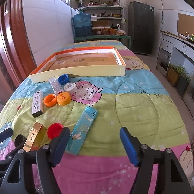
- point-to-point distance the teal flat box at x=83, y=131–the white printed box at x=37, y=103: 0.127 m
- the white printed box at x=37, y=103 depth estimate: 0.175 m
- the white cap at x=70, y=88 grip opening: 0.029 m
